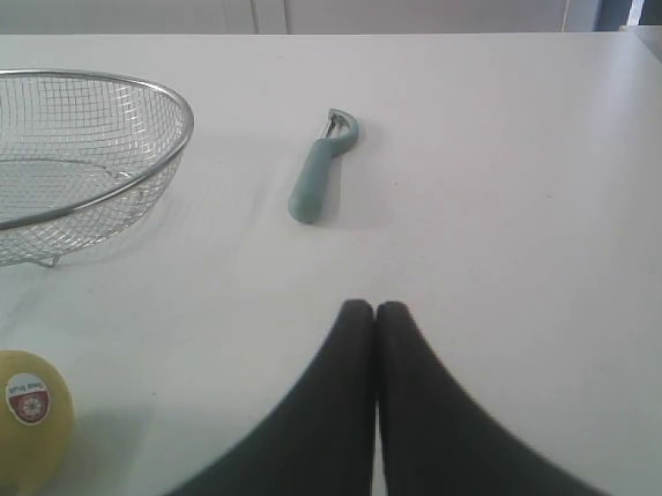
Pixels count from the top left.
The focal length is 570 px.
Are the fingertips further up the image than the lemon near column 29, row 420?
Yes
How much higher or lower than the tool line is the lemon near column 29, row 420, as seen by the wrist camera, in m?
0.097 m down
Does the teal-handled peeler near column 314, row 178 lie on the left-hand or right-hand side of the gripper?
Left
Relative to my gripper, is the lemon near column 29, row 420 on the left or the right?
Left
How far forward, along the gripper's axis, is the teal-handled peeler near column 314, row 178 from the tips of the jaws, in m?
0.310 m
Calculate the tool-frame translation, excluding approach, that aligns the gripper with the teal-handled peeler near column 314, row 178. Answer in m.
0.039 m left; 0.067 m down
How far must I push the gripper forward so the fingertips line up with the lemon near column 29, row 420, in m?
0.090 m
